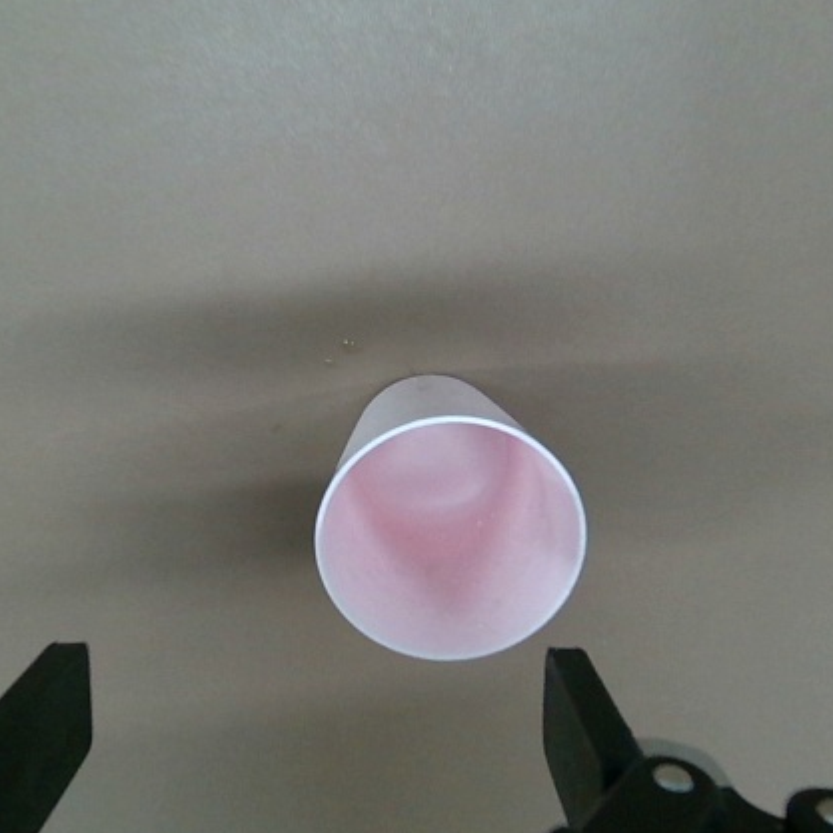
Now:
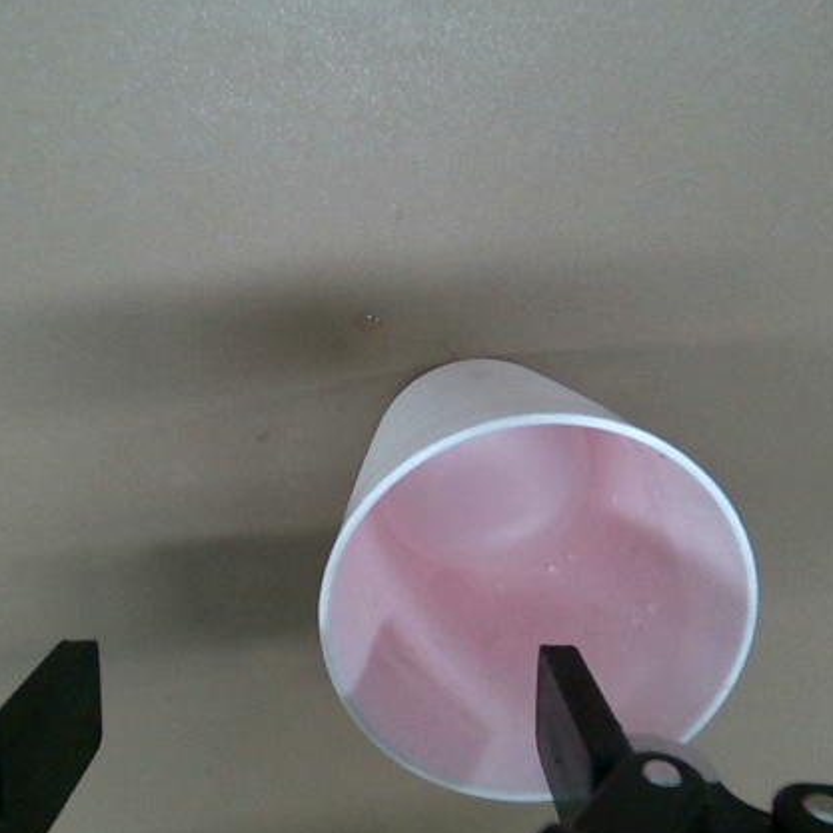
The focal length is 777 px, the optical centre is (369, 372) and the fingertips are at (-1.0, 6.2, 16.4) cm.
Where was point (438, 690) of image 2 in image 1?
[395, 597]
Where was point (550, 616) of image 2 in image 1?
[475, 554]
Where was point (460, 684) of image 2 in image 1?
[410, 595]
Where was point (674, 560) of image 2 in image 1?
[550, 519]
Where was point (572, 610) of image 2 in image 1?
[489, 550]
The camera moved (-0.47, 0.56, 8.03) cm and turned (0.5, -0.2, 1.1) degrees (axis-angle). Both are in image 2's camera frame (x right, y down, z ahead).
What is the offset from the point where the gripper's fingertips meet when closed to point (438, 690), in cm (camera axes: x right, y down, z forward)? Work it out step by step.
Match in image 1: (395, 597)
Lens distortion: small
With the camera's turn undone = (395, 597) rotated by (-0.5, 0.2, -1.1) degrees = (402, 604)
Shift in y = 604 - 690 = -86 px
Pixels from centre = 604 - 372 = 232 px
Depth = (focal length * move down - pixels from centre * move ahead) / shift = (777 * 0.56 - 232 * 8.03) / (-86) = (435.12 - 1862.96) / (-86) = -1427.84 / (-86) = 16.6 cm
Right of the camera = (x - centre x) * depth / focal length = (438 - 369) * 16.6 / 777 = 1.5 cm
Down from the camera = (y - centre y) * depth / focal length = (690 - 372) * 16.6 / 777 = 6.8 cm
Offset = (right, down, depth) - fingertips = (1.5, 6.8, 16.6) - (-1.0, 6.2, 16.4) = (2.5, 0.6, 0.2) cm
Between the fingers? maybe
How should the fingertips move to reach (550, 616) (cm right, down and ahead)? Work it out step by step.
Match in image 1: (475, 554)
Lens distortion: small
With the camera's turn undone = (475, 554) rotated by (-0.5, 0.2, -1.1) degrees = (482, 559)
Shift in x = 482 - 550 = -68 px
Pixels from centre = 482 - 369 = 113 px
Depth = (focal length * move right - pixels from centre * move ahead) / shift = (777 * (-0.47) - 113 * 8.03) / (-68) = (-365.19 - 907.39) / (-68) = -1272.58 / (-68) = 18.7 cm
Right of the camera = (x - centre x) * depth / focal length = (550 - 369) * 18.7 / 777 = 4.4 cm
Down from the camera = (y - centre y) * depth / focal length = (616 - 372) * 18.7 / 777 = 5.9 cm
Offset = (right, down, depth) - fingertips = (4.4, 5.9, 18.7) - (-1.0, 6.2, 16.4) = (5.4, -0.3, 2.3) cm
Between the fingers? no
